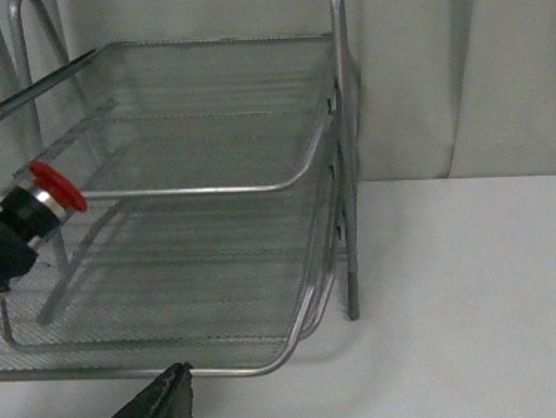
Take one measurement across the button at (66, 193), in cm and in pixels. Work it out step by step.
Real span ≈ 3.7 cm
Edge pixels: (30, 163), (86, 211)
Span in pixels = √((86 − 30)² + (211 − 163)²) = 74 px
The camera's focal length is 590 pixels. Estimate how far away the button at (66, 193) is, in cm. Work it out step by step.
Distance = focal length × real span ÷ span in pixels = 590 × 3.7 ÷ 74 = 29.5 cm
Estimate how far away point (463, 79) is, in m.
0.688
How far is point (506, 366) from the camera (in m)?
0.481
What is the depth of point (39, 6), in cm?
56.0
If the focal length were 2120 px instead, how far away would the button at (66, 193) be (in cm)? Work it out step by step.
Distance = focal length × real span ÷ span in pixels = 2120 × 3.7 ÷ 74 = 106.0 cm
